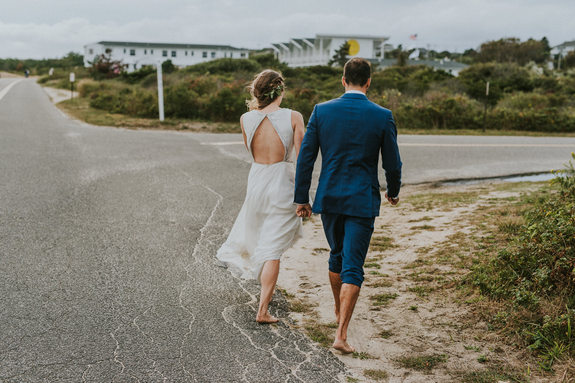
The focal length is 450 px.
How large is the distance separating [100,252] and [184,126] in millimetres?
12972

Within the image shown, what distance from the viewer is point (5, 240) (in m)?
5.16

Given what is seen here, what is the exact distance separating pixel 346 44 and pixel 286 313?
179ft

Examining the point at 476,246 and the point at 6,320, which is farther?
the point at 476,246

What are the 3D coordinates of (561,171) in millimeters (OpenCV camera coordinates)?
(3509, -258, 5711)

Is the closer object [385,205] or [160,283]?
[160,283]

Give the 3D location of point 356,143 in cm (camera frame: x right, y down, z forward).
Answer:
(47, -33, 306)

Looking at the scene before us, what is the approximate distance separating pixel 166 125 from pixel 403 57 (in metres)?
39.2

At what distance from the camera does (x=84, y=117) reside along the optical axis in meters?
19.2

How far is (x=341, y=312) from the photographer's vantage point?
121 inches

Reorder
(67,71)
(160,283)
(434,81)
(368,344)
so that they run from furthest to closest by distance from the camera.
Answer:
1. (67,71)
2. (434,81)
3. (160,283)
4. (368,344)

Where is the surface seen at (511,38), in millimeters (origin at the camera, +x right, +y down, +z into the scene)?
(31428, -21467, 62469)

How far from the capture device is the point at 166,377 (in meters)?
2.74

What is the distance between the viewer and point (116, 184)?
8.03 metres

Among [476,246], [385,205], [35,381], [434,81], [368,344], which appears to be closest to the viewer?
[35,381]

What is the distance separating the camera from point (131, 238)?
17.8 feet

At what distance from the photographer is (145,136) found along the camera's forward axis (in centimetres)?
1415

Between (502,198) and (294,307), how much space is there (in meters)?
5.20

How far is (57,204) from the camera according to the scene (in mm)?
6691

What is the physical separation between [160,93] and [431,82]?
20.4 m

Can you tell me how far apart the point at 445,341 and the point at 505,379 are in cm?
55

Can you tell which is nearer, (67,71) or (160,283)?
(160,283)

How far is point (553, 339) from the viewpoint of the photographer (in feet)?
9.97
